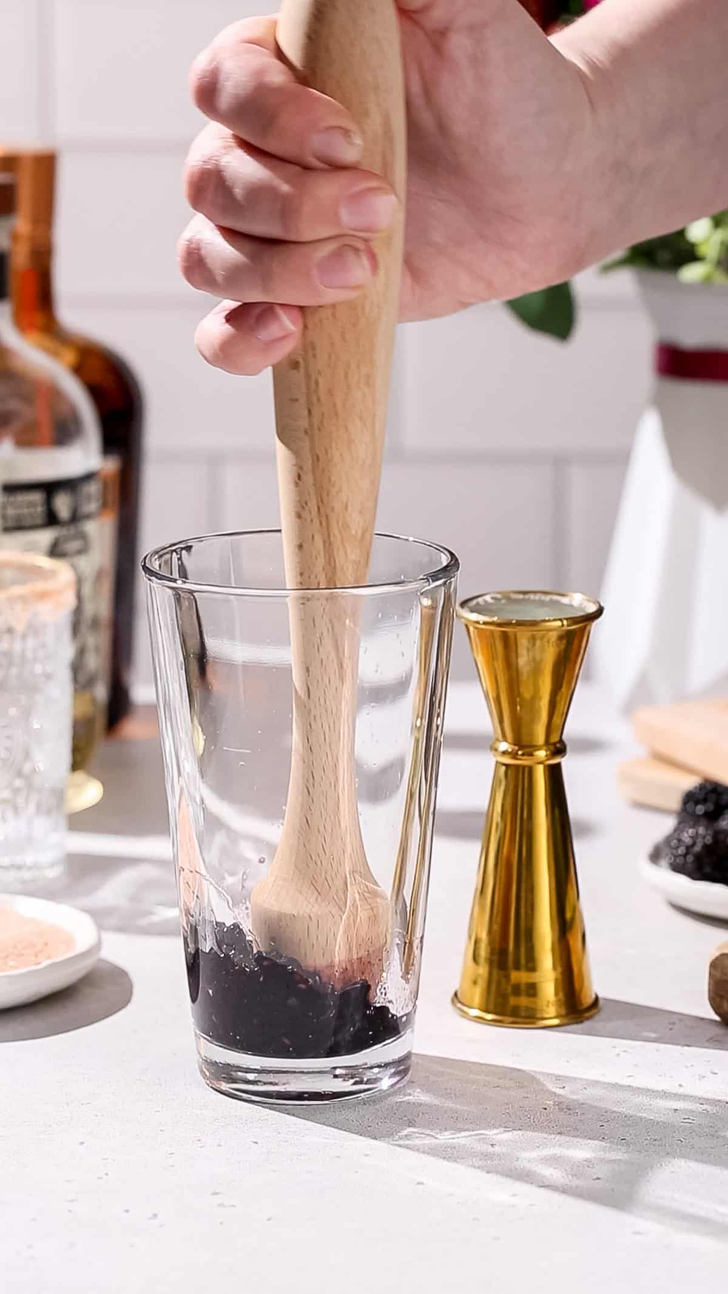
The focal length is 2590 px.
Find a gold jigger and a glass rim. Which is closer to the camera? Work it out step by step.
Gold jigger: at (526, 814), depth ≈ 75.5 cm
Glass rim: at (286, 591), depth ≈ 66.7 cm
Comparison: 66.7 < 75.5
Answer: glass rim
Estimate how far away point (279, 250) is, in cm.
69.9
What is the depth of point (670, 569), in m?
1.029
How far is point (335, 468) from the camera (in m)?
0.681
